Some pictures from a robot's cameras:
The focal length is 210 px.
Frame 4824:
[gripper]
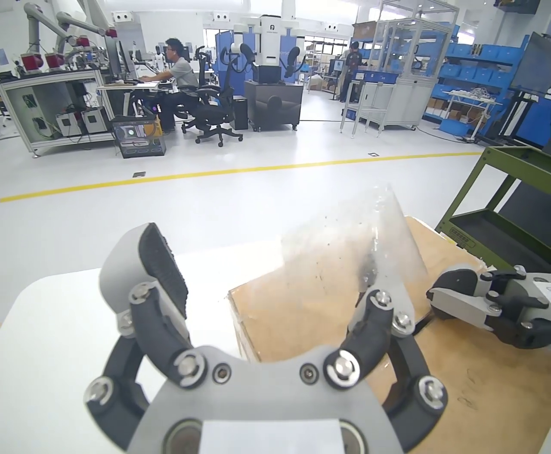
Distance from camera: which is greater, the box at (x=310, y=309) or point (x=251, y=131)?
point (x=251, y=131)
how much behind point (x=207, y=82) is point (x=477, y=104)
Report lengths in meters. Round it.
0.5 m
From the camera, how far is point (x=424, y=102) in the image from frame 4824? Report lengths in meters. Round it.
3.7 m
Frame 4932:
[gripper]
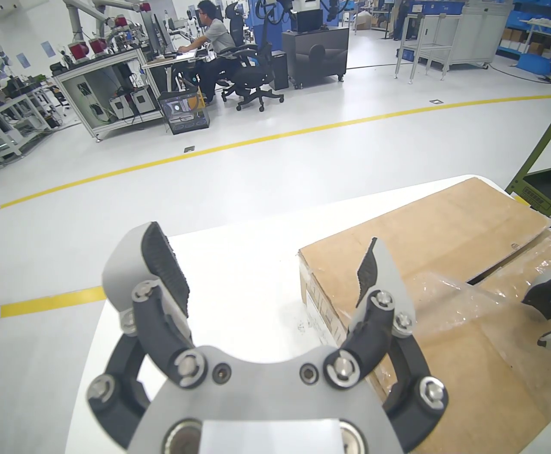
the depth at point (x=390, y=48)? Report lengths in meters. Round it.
4.2 m
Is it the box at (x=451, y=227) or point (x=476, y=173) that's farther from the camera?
point (x=476, y=173)
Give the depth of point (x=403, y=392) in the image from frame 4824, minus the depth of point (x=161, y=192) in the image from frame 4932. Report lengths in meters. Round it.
-1.7 m
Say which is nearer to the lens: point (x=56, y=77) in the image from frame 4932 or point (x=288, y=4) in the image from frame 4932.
point (x=56, y=77) in the image from frame 4932
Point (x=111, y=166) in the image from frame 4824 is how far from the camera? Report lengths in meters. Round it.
2.2 m
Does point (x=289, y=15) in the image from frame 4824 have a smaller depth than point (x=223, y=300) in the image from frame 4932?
no
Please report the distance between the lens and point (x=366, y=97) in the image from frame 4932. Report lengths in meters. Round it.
2.6 m
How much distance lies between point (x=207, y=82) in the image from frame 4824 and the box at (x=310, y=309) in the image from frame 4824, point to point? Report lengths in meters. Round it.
3.7 m
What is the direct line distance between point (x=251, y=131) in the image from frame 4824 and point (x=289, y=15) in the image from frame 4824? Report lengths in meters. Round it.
4.7 m
